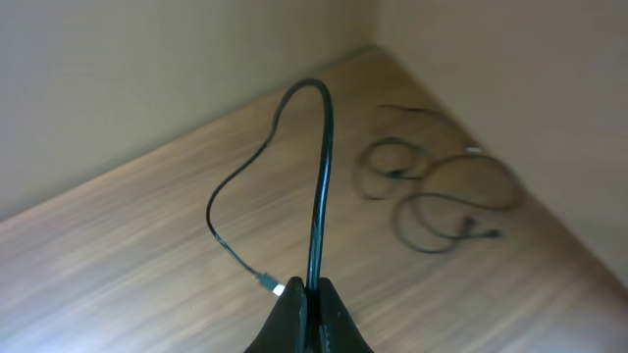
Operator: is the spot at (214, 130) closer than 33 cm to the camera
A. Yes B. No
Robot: B. No
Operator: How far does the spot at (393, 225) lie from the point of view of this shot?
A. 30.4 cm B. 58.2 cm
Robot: B. 58.2 cm
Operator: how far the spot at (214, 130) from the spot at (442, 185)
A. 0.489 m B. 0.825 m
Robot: A. 0.489 m
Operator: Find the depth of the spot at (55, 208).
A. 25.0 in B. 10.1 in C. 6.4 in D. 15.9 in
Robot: A. 25.0 in
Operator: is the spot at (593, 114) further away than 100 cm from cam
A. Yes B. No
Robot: B. No
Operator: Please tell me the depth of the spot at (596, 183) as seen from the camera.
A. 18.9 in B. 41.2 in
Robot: A. 18.9 in
